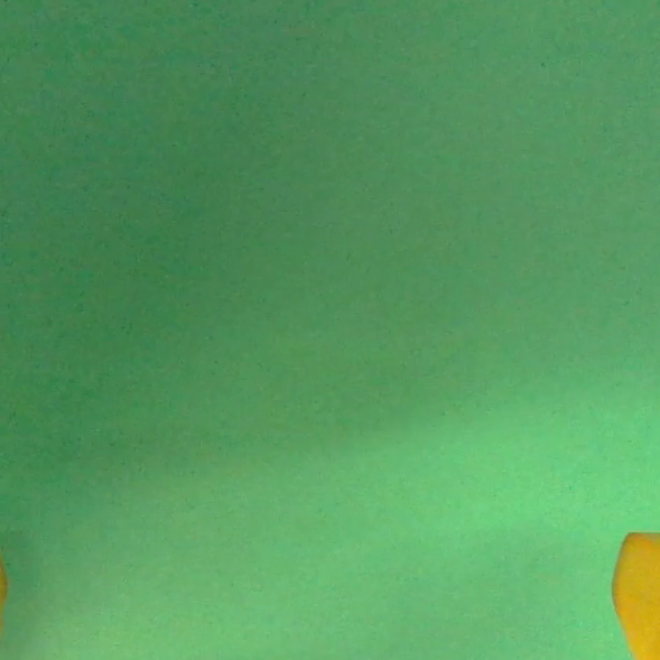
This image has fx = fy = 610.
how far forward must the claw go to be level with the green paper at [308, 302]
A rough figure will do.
3 cm
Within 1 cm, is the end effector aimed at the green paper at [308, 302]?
no
